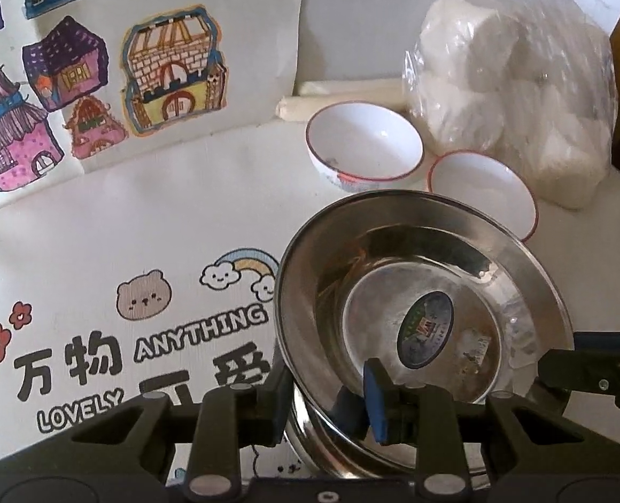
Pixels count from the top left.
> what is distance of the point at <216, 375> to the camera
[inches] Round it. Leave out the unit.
9
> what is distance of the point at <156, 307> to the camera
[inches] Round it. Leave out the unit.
10
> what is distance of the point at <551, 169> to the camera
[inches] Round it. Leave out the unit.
11
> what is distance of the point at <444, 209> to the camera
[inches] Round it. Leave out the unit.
8
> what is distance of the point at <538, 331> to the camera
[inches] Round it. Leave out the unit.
7
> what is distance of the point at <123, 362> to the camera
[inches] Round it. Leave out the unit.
9
